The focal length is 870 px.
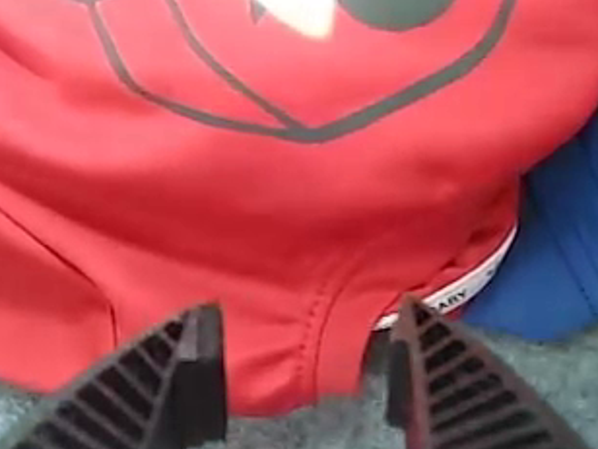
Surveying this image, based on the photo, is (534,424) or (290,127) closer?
(534,424)

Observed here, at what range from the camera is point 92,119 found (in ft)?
0.74

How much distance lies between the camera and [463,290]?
241mm

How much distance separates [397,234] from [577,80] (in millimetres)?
59

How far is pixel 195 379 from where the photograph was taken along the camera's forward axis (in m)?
0.12

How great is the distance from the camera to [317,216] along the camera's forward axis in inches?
8.80

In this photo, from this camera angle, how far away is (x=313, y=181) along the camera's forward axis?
0.22 m

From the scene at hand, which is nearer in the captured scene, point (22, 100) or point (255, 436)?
point (22, 100)

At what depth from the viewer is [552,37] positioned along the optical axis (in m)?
0.22

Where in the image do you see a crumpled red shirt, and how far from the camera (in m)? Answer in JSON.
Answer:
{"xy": [237, 103], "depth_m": 0.215}

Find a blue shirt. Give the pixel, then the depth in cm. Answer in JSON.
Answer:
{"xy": [585, 251], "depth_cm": 25.6}

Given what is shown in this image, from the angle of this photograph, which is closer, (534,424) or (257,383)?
(534,424)

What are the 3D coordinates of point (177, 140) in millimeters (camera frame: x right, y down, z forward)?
(-30, -21, 218)

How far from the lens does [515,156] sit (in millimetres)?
220

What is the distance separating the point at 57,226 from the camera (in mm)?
245

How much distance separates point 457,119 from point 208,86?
0.06 metres

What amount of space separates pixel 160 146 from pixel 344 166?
0.05 m

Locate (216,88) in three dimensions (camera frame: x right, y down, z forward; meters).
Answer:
(-0.020, -0.034, 0.215)

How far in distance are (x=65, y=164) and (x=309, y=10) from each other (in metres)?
0.07
